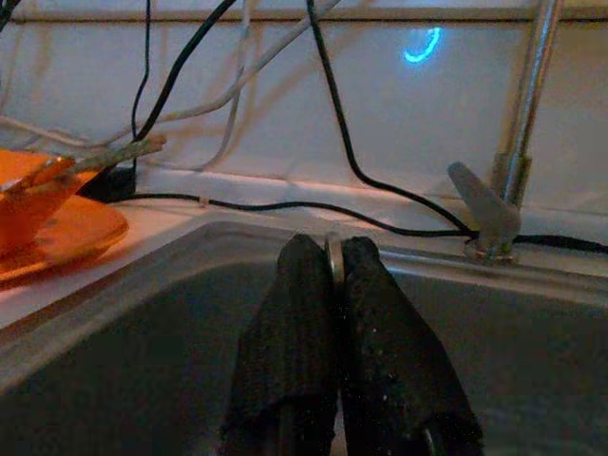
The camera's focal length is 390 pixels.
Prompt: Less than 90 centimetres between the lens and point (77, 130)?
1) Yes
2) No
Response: 1

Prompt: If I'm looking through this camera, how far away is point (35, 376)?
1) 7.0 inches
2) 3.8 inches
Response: 1

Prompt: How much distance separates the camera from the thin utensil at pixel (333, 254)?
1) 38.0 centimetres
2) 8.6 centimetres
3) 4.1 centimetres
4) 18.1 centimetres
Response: 2

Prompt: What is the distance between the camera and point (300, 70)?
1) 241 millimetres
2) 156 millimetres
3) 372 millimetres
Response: 3

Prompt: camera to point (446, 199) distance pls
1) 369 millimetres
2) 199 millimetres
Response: 1

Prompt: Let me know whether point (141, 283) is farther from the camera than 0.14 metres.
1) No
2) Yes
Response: 2

